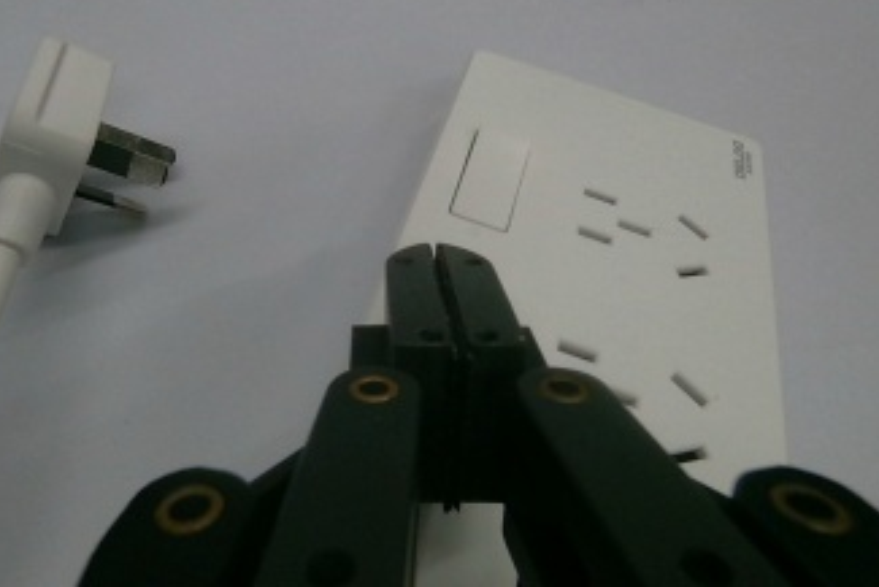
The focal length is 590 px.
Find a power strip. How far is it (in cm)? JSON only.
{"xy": [585, 188], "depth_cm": 14.2}
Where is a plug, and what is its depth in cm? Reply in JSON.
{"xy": [55, 139], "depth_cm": 11.9}
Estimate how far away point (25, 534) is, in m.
0.108
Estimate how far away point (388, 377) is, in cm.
7.2
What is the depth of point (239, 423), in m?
0.125
